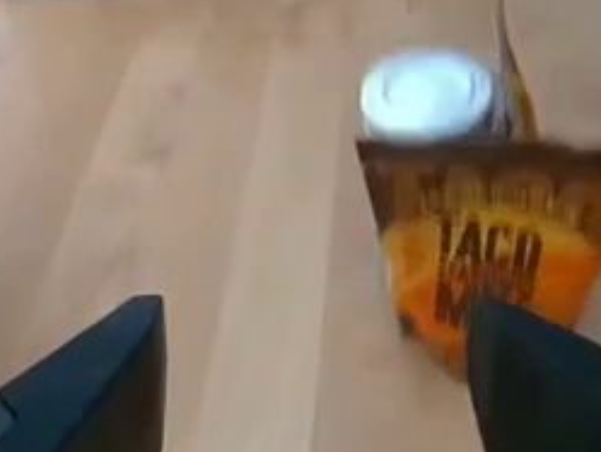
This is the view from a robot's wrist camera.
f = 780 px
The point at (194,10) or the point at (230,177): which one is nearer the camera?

the point at (230,177)

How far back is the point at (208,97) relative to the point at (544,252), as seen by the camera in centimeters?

approx. 20.4 centimetres

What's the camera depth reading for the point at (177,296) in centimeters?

approx. 36.3 centimetres

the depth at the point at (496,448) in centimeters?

approx. 9.8 centimetres

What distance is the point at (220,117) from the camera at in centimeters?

approx. 44.4 centimetres

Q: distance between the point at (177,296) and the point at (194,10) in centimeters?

approx. 23.9 centimetres

